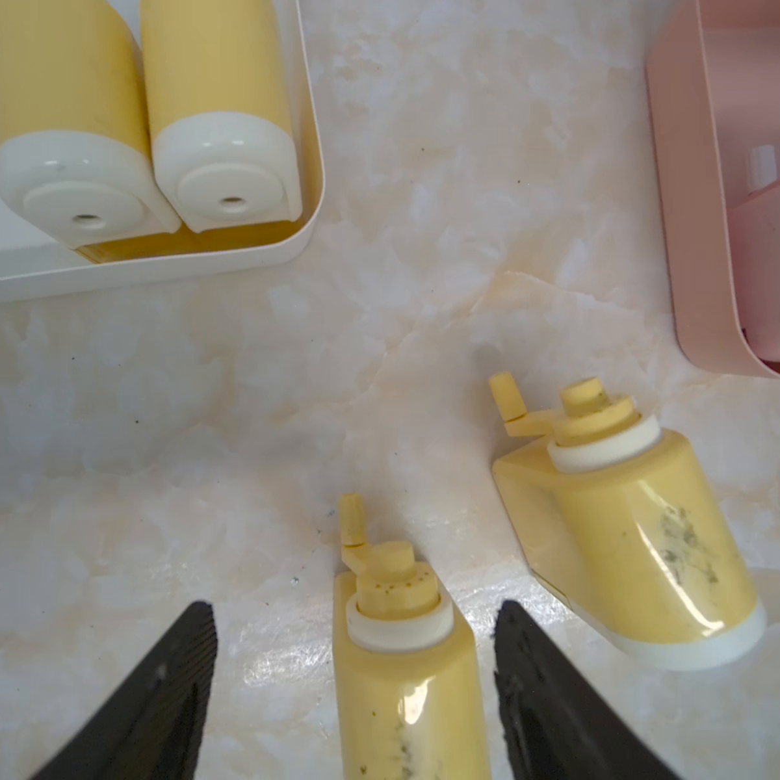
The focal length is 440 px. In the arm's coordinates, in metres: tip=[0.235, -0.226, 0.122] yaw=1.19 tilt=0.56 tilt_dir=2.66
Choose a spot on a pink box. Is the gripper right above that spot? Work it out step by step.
Pink box: at (763, 71)
Going straight down, the gripper lands at: (344, 529)
Error right in the image ~ 0.221 m
Error up in the image ~ 0.212 m
Image right, in the arm's axes = (cos(yaw), sin(yaw)) = (cos(1.19), sin(1.19)) = (0.372, 0.928)
Image up, in the arm's axes = (-sin(yaw), cos(yaw)) = (-0.928, 0.372)
Move = error right * image right + error up * image up = 0.221 * (0.372, 0.928) + 0.212 * (-0.928, 0.372) = (-0.115, 0.284) m
New position = tip + move = (0.235, -0.226) + (-0.115, 0.284) = (0.120, 0.058) m
Length of the move = sqrt((-0.115)**2 + 0.284**2) = 0.306 m
Lined up (within 0.02 m)? 0.306 >= 0.02, so no
